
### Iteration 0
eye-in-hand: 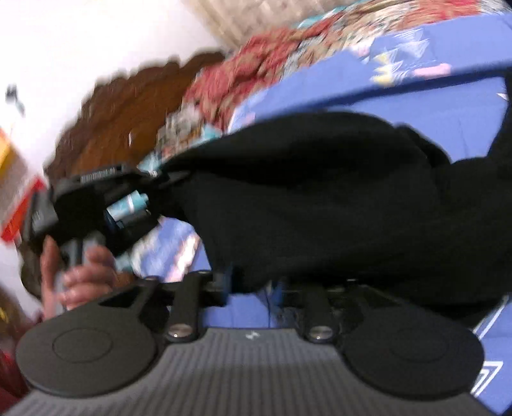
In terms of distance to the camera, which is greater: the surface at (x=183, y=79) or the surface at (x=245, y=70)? the surface at (x=183, y=79)
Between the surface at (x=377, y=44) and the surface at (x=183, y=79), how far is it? 37.6 in
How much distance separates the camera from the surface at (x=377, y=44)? 14.3 in
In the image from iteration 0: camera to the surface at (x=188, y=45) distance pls 41.9 in
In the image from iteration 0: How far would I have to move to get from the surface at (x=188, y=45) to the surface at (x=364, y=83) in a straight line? 43.6 in

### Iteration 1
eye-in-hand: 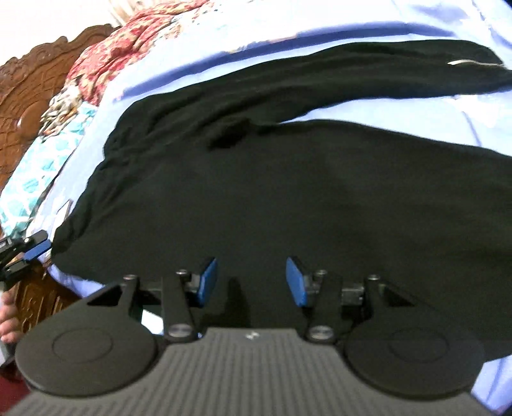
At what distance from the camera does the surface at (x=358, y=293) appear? 3.3 in
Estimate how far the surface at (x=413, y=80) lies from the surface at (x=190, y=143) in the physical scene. 15.7 in
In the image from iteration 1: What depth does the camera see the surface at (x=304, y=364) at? 1.8 in
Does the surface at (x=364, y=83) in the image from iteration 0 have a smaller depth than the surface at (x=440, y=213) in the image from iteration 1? nope

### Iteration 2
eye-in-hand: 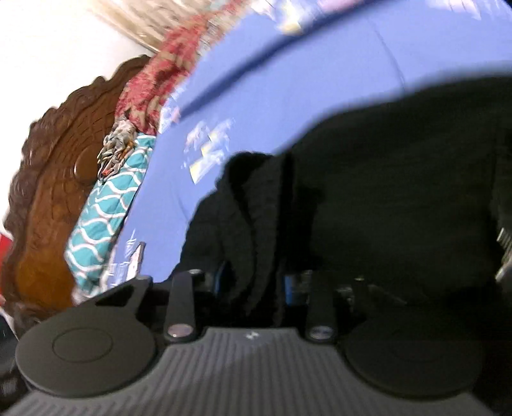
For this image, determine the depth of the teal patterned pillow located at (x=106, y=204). 24.3 in
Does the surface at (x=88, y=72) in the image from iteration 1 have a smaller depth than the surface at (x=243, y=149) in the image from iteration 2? nope
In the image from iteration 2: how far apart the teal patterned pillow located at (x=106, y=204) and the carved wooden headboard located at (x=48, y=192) 18.2 in
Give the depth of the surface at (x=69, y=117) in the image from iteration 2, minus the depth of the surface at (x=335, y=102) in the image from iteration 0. 13.6 in
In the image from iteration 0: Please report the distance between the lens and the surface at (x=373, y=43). 14.6 in
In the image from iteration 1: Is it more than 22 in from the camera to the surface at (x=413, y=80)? nope
